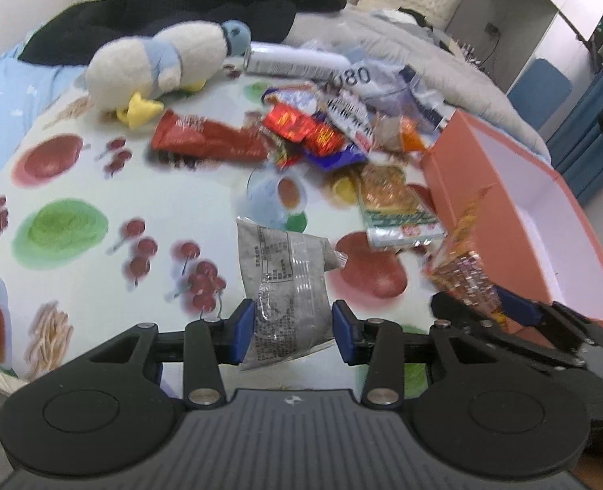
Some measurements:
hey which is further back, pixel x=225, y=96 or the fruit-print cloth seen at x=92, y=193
pixel x=225, y=96
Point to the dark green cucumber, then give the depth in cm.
not in view
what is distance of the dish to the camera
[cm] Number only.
not in view
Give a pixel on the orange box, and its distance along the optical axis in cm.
x=509, y=208, 26.6 centimetres
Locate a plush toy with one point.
x=161, y=71
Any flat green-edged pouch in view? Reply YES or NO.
YES
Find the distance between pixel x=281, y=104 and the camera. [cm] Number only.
38.6
